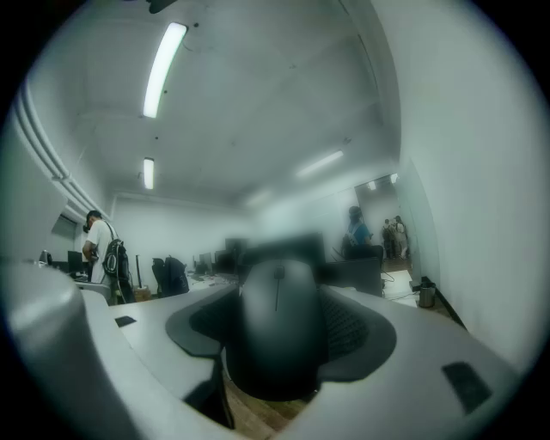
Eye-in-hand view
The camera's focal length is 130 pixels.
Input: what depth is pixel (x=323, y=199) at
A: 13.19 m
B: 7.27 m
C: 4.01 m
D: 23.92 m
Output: C
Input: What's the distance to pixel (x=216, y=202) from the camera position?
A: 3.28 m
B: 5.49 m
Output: B
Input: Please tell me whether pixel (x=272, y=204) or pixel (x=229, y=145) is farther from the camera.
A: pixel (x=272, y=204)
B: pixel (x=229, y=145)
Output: A
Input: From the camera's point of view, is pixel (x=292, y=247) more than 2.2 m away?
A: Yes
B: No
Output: B
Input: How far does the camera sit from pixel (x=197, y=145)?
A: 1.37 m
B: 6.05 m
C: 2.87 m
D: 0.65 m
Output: C
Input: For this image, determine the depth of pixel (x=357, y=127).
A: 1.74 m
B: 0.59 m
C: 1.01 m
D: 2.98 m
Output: D
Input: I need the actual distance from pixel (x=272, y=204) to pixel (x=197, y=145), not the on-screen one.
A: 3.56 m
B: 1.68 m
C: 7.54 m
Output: A
